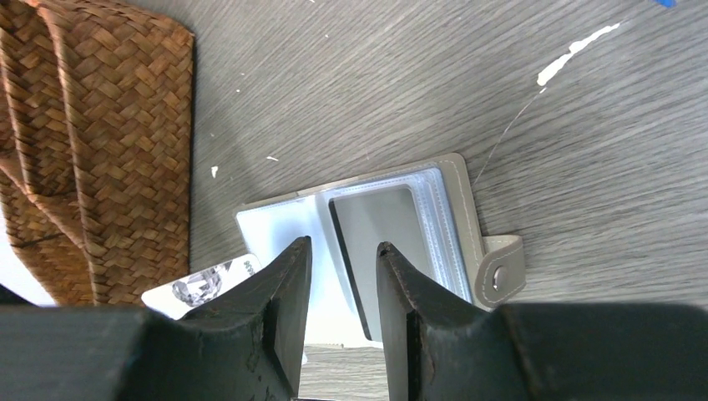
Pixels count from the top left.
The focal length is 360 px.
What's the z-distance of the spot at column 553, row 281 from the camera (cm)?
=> Somewhere near 15.6 centimeters.
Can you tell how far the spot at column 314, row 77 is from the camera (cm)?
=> 19.9 centimeters.
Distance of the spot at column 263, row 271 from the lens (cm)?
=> Looks like 10.6 centimeters.
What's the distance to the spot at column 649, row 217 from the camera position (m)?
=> I'd say 0.132 meters.
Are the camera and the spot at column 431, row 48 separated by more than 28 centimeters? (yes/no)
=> no
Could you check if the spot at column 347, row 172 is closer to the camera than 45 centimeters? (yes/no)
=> yes
